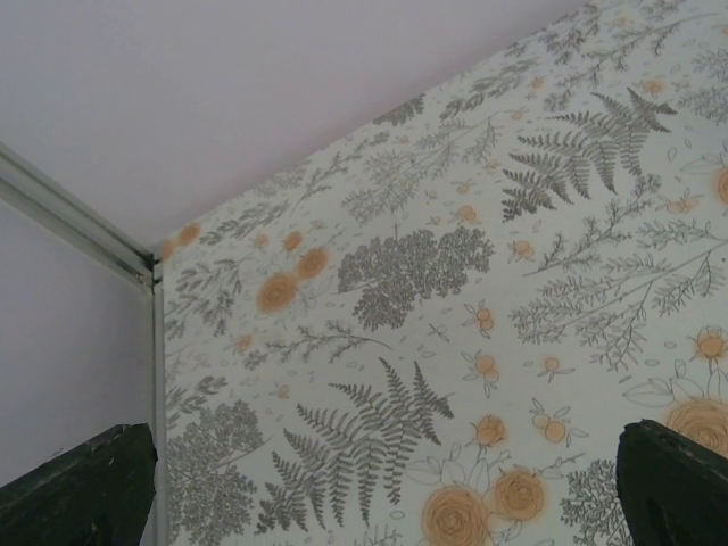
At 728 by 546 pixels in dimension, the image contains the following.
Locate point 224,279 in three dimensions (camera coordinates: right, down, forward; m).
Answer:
(-0.134, 0.006, 0.477)

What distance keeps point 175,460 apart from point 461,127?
0.375 meters

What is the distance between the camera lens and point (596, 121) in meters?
0.396

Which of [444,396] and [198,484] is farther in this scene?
[198,484]

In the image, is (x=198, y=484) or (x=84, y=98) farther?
(x=84, y=98)

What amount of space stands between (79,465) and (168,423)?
37.1 centimetres

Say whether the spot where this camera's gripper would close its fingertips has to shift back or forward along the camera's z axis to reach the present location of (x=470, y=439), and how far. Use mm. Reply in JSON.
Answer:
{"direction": "forward", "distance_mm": 212}

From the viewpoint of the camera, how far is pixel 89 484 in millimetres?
76

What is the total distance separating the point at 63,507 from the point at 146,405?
434 millimetres

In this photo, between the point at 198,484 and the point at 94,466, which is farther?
the point at 198,484

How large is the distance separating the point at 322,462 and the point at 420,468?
71 mm

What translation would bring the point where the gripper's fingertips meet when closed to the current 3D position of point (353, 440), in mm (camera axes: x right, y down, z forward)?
(-11, 81, 244)

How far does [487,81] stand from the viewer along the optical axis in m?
0.473

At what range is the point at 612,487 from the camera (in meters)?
0.264

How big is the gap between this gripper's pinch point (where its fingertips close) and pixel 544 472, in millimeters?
227

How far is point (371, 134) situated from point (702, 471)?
46.6 cm

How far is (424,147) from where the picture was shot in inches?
18.14

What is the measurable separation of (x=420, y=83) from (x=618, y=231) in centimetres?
26.8

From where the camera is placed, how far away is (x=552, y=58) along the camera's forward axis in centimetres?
45.3

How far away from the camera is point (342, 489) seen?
32.4 centimetres

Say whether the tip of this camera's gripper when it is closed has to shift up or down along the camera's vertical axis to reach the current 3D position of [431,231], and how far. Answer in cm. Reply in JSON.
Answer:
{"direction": "up", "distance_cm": 6.8}

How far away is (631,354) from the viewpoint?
295 mm

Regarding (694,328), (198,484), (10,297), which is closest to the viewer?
(694,328)

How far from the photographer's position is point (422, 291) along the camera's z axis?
0.379 metres

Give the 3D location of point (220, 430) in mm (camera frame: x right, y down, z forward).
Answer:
(-112, 123, 387)

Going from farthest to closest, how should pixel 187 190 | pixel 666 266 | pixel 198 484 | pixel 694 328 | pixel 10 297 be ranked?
pixel 187 190 > pixel 10 297 > pixel 198 484 > pixel 666 266 > pixel 694 328

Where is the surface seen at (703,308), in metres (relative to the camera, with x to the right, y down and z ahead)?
(0.206, 0.022, 0.291)
